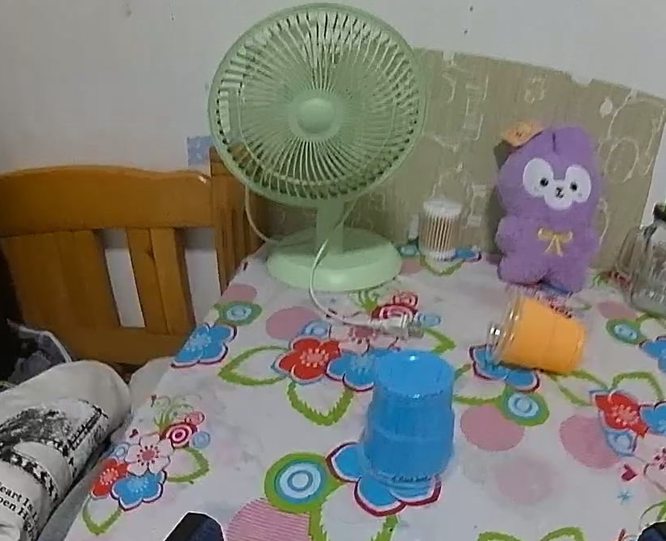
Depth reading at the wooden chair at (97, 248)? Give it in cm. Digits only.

80.3

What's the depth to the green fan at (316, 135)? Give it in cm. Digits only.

47.5

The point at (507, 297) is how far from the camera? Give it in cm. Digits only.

58.6

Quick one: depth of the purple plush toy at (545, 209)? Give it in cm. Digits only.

58.1

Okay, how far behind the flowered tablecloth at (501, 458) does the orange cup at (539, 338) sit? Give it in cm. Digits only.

7.3

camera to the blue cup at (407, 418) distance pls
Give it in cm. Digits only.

30.5

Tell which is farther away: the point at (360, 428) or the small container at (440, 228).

small container at (440, 228)

